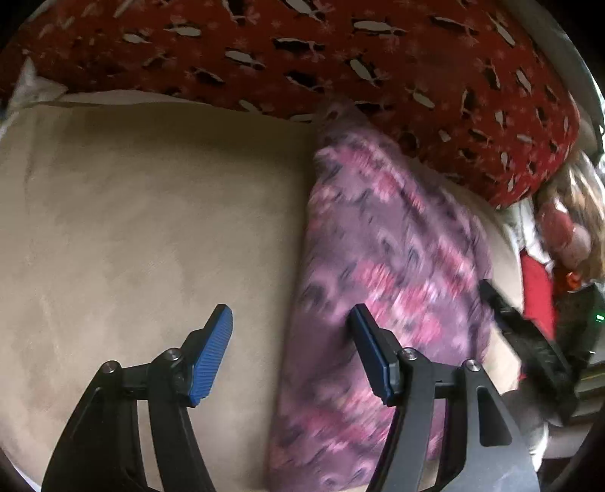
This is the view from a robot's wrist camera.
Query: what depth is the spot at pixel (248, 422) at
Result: 13.4 centimetres
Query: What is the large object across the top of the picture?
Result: A patterned pillow or cushion.
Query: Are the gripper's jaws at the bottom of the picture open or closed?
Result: Open.
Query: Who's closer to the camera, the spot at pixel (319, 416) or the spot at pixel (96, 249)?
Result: the spot at pixel (319, 416)
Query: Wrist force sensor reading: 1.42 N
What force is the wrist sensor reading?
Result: 1.42 N
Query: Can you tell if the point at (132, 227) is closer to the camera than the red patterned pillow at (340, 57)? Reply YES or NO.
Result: YES
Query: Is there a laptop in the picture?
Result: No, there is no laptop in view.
